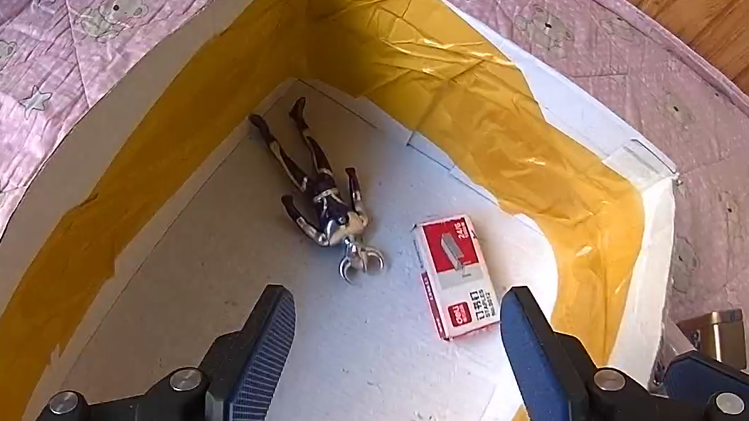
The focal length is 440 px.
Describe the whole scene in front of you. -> I'm looking down into a large white box whose inner walls are covered with wide yellow-brown tape. A dark toy figure and a red and white box of staples lie on its floor, with my two gripper fingers at the bottom of the view. Pink quilted fabric surrounds the box, and a bit of wooden surface shows at the top right.
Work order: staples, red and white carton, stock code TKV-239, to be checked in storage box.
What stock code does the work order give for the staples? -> The stock code for the staples is TKV-239.
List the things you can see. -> I can see a dark toy figure, a red and white staple box, a large taped white box, pink quilted fabric, a gold-coloured object at the right edge, a bit of wooden surface and my gripper fingers.
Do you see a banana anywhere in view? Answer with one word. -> No
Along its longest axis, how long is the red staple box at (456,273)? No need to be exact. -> Probably 7 centimeters.
